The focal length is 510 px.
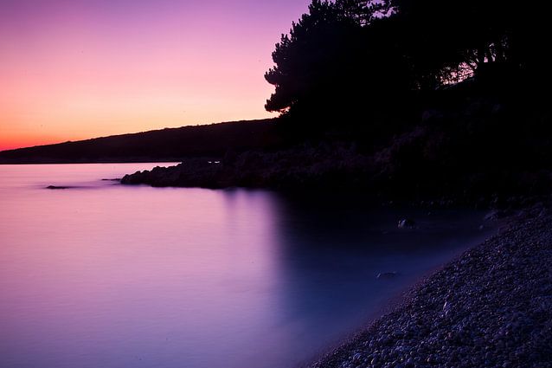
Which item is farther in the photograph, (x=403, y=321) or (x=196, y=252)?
(x=196, y=252)

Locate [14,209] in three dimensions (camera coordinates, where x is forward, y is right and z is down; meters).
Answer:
(20.32, -10.45, 1.00)

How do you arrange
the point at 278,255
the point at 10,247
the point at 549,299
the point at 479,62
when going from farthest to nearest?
the point at 479,62 > the point at 10,247 > the point at 278,255 > the point at 549,299

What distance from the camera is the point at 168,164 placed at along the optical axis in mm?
68224

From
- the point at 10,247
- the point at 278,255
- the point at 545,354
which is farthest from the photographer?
the point at 10,247

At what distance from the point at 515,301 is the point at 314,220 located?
9999 mm

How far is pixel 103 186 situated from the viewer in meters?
31.0

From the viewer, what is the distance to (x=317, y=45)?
27.0 m

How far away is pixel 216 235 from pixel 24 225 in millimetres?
6637

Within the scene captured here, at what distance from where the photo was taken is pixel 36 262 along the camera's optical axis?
10181 mm

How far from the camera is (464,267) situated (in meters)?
6.35

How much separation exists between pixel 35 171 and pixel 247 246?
56.8 m

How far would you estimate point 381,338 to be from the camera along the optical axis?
437cm

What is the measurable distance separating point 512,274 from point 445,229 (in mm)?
5531

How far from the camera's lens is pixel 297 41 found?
28.1 metres

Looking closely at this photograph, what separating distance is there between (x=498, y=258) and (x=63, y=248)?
9458 mm

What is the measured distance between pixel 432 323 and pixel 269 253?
6416mm

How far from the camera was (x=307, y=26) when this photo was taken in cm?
2806

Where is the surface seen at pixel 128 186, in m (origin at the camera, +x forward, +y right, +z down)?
(30.29, -8.75, 0.16)

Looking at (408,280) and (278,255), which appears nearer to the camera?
(408,280)

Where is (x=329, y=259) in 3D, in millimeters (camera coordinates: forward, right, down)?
(9314, 970, 1375)

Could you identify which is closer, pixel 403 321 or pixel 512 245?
pixel 403 321

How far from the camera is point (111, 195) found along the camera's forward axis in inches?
990
